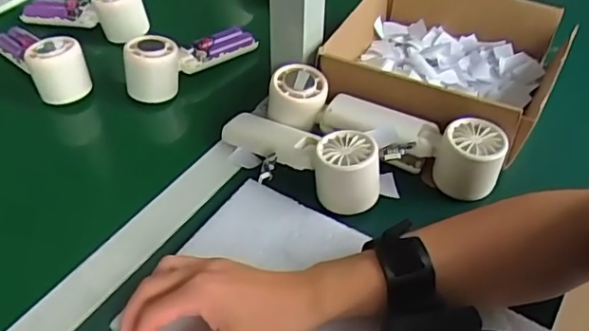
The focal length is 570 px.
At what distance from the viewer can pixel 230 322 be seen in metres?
0.373

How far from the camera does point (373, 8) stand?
2.163 feet

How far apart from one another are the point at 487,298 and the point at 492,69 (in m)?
0.307

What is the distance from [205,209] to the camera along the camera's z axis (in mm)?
507

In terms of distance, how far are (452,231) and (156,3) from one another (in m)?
0.539

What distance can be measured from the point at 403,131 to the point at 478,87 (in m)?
0.140

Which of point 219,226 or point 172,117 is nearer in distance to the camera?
point 219,226

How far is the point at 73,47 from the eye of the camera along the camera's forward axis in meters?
0.597

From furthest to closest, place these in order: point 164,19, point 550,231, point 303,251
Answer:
point 164,19, point 303,251, point 550,231

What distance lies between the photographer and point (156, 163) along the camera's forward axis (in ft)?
2.206

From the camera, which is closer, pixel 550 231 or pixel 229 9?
pixel 550 231

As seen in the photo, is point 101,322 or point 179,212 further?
point 179,212

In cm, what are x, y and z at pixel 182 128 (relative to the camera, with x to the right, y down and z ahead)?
(-13.0, -4.3, 66.5)

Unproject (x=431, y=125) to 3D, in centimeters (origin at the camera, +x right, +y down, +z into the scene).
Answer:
(12.7, -3.7, 53.4)

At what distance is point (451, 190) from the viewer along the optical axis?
515mm

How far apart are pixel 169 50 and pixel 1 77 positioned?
0.204 meters

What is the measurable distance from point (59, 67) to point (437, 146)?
0.386 meters

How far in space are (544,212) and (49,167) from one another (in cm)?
51.3

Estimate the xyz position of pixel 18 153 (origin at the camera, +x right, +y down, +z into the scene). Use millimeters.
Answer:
(-305, -14, 632)

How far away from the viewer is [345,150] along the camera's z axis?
48.8 cm

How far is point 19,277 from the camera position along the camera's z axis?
27.92 inches

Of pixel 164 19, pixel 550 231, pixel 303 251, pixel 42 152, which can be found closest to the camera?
pixel 550 231

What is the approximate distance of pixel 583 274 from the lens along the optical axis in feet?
1.399
